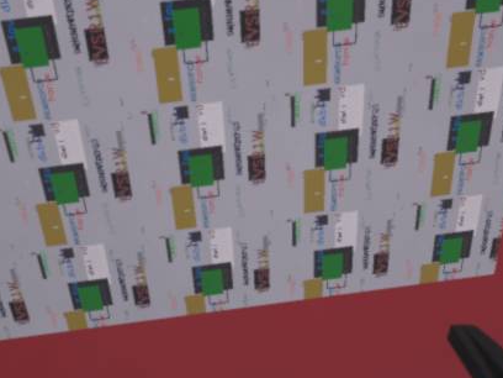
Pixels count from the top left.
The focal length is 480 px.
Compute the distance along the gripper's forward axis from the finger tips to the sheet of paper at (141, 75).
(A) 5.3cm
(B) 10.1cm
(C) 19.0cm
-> B
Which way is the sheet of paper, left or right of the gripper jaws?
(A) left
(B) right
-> A
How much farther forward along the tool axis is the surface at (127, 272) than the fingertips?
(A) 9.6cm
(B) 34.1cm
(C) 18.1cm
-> A
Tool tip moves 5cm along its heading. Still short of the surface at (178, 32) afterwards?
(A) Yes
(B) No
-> A
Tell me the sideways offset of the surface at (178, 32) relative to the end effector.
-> left by 0.5cm
